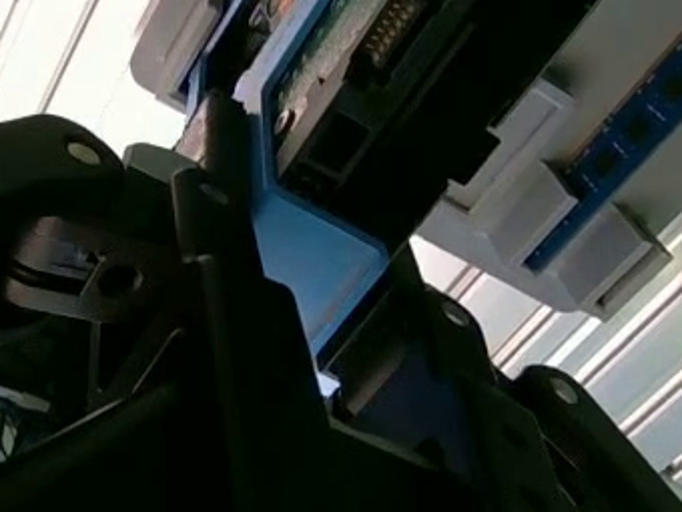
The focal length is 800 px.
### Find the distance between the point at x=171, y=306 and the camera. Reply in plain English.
Somewhere near 3.9 inches.

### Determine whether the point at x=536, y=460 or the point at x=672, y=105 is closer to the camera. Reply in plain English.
The point at x=536, y=460 is closer to the camera.

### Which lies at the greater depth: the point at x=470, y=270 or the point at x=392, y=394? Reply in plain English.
I think the point at x=470, y=270.

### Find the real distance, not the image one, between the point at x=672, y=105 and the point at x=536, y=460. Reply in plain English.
The distance is about 8.1 inches.

